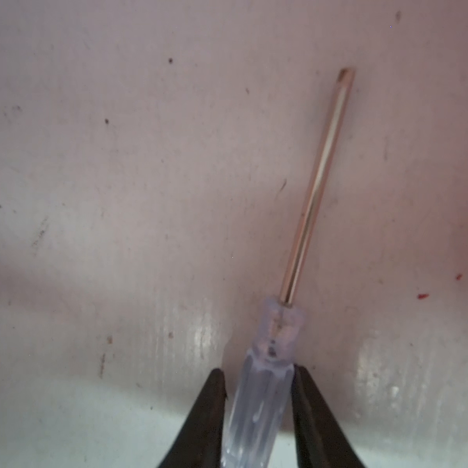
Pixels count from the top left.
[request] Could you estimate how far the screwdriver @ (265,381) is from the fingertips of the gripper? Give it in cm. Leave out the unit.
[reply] 0.5
